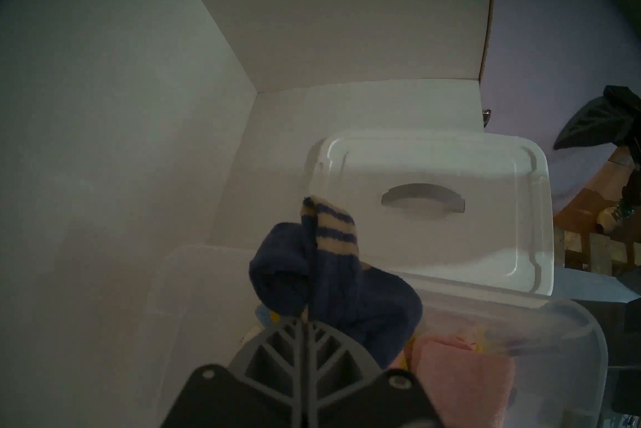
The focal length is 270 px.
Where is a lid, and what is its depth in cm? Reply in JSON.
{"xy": [442, 204], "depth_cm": 40.5}
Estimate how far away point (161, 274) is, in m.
0.279
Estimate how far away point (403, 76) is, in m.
0.543
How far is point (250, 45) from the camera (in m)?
0.544
